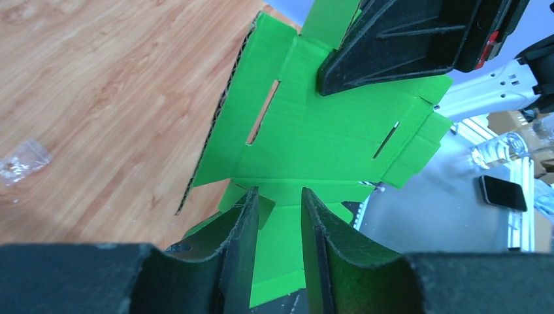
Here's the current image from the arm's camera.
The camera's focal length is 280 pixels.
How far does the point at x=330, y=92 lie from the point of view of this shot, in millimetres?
about 139 mm
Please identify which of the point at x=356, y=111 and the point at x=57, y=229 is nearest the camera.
the point at x=356, y=111
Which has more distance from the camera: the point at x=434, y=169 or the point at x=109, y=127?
the point at x=434, y=169
